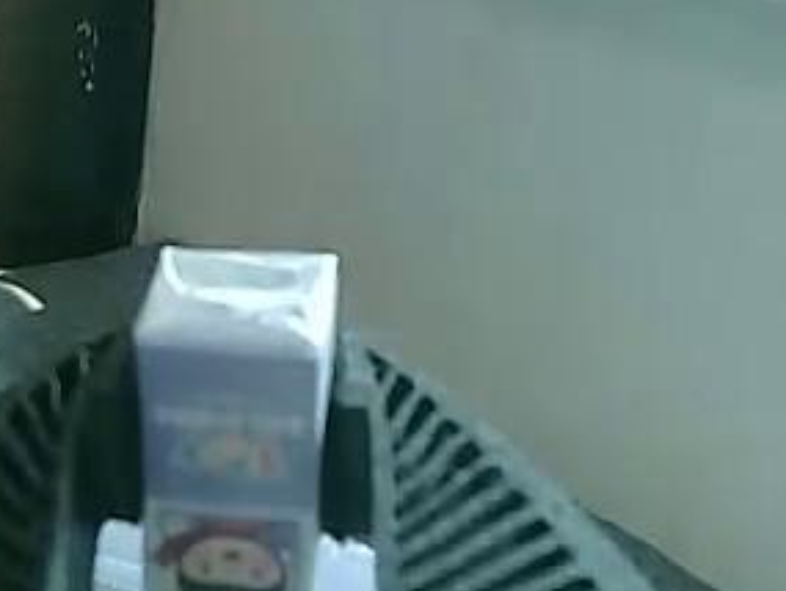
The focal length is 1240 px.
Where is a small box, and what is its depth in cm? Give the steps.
Location: (235, 330)
Endpoints: (144, 512), (317, 520)
Span in the image = sqrt((317 - 144)^2 + (520 - 512)^2) = 173 px
True span: about 1.7 cm
Distance = focal length * true span / span in the image = 1240 * 1.7 / 173 = 12.2 cm
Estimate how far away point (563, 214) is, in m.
0.535
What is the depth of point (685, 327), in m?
0.500
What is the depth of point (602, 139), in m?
0.514
